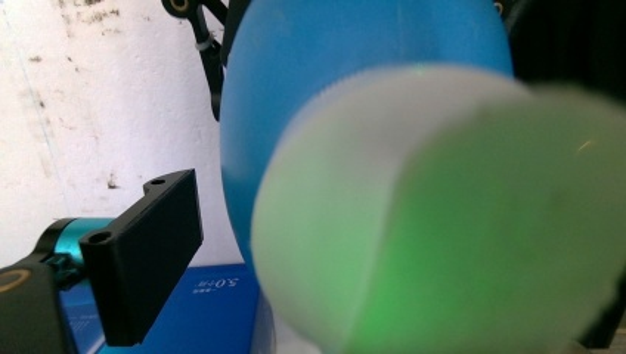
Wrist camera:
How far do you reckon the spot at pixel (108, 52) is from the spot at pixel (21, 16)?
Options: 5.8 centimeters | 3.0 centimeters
5.8 centimeters
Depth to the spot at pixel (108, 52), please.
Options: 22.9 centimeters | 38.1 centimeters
22.9 centimeters
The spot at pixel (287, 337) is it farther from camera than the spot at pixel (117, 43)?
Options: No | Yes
Yes
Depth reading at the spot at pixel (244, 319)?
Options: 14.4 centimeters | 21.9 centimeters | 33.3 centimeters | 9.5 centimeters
21.9 centimeters
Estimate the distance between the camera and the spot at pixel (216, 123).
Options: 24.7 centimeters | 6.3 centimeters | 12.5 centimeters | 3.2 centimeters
24.7 centimeters
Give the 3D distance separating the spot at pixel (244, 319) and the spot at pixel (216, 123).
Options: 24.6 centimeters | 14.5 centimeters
14.5 centimeters
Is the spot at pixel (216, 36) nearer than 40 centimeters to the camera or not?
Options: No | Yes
Yes
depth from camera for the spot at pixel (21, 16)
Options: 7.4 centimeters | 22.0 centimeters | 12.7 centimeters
22.0 centimeters
